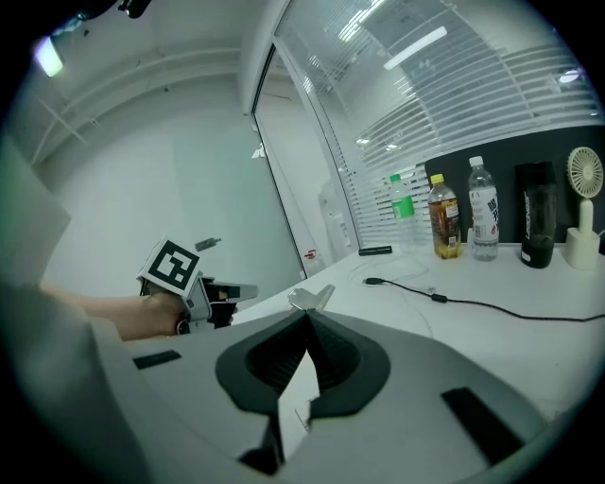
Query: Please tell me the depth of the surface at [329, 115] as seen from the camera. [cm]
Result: 56.7 centimeters
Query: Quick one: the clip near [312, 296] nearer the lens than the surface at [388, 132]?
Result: yep
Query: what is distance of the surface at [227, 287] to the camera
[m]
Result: 0.204 meters
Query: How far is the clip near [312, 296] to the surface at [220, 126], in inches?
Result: 71.9 inches
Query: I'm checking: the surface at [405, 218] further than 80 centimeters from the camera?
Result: nope
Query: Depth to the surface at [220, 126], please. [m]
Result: 1.153 meters
